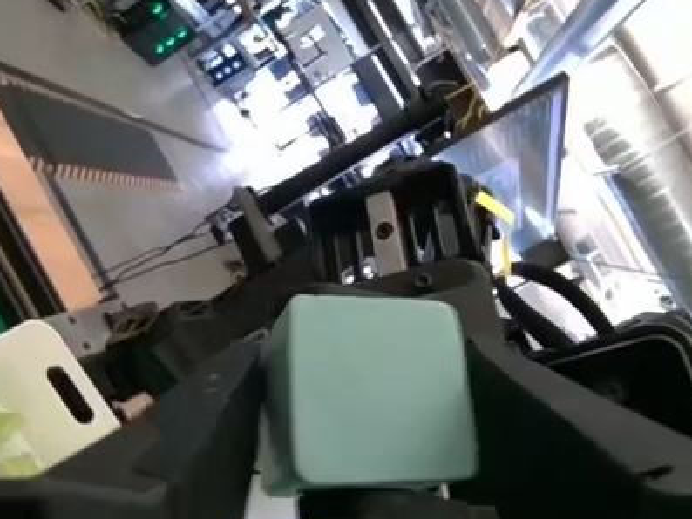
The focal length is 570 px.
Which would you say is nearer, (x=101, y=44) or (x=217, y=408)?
(x=217, y=408)

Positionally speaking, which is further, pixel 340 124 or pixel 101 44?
pixel 340 124

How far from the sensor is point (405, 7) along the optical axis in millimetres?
4831

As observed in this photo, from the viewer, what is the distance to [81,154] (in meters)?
2.70

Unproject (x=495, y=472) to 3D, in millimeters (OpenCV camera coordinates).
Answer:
(24, 34, 92)

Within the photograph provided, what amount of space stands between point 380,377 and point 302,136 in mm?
4958

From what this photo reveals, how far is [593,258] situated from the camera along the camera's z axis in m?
4.39

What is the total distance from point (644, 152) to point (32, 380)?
3805 mm

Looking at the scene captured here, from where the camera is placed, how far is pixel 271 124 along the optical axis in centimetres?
492.3

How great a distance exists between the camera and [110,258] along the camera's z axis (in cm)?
242.7

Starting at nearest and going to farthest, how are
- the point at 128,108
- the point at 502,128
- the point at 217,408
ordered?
the point at 217,408 < the point at 502,128 < the point at 128,108

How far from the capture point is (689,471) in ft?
0.20

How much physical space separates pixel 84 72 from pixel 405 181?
3615mm

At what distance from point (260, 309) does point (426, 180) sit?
35.1 centimetres

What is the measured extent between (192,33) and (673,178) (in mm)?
3561

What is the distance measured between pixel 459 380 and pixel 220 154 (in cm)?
521.5

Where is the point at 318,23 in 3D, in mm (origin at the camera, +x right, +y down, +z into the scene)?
(-245, -1999, 4809)

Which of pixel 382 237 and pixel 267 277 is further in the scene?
pixel 267 277

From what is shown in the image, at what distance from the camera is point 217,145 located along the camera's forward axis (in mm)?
5037

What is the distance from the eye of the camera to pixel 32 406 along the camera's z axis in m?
0.43

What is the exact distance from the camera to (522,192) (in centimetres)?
114.8

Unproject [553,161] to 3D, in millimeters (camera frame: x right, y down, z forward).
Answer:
(381, -182, 1077)

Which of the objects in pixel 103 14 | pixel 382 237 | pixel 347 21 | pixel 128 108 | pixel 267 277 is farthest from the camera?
pixel 347 21
